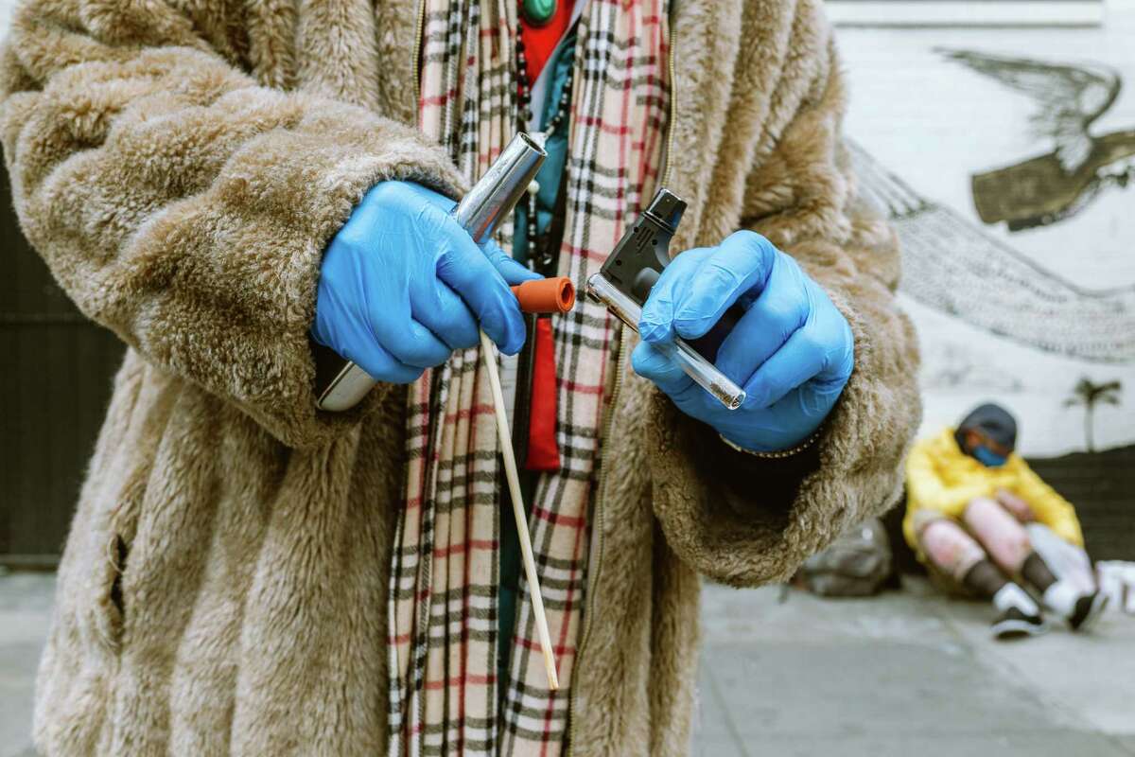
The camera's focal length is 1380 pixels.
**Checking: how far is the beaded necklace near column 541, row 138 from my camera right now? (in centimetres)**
89.7 cm

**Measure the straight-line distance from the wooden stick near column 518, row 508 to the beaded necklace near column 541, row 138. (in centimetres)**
25.4 cm

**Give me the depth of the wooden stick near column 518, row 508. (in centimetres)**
78.8 cm

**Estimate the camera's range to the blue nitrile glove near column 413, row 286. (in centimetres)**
72.6 cm

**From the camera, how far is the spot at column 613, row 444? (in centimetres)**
86.6 cm

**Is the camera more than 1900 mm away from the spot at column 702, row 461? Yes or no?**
no

